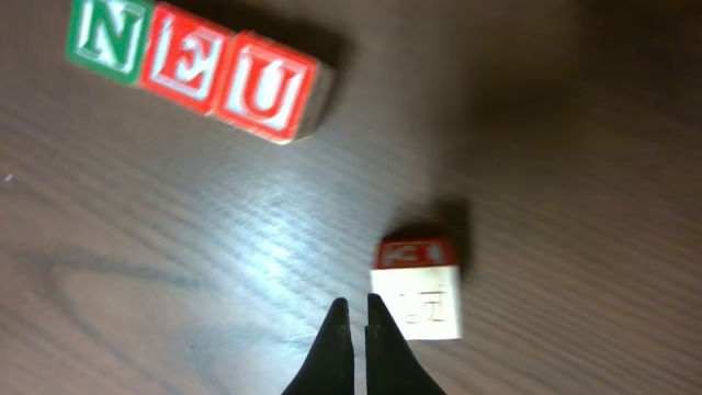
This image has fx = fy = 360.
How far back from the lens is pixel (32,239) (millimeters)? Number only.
189

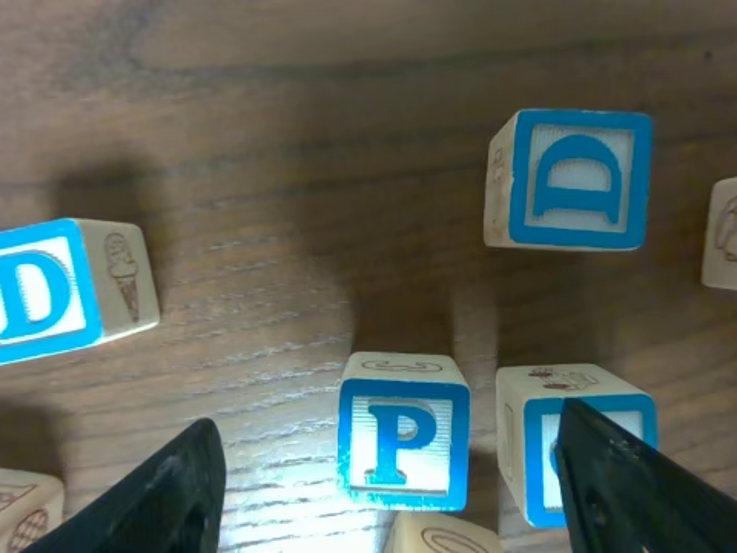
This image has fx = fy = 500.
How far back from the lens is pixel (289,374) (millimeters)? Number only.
145

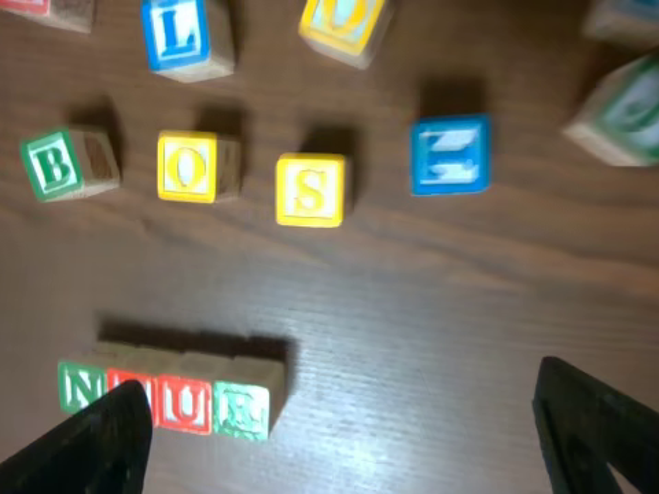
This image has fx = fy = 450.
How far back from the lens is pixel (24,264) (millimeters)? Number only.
270

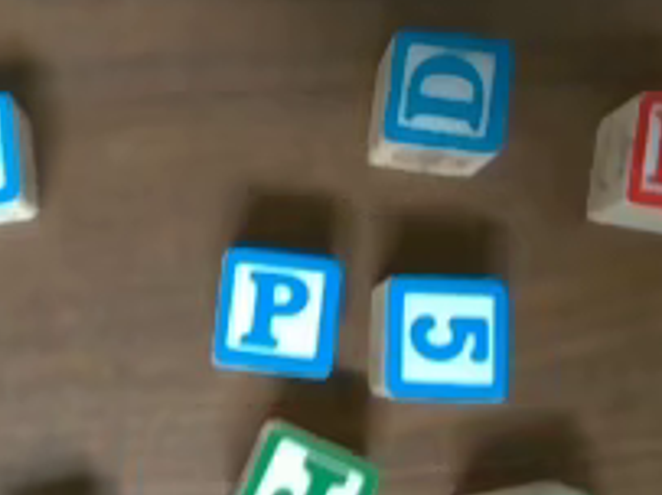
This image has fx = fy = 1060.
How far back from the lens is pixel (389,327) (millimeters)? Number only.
274

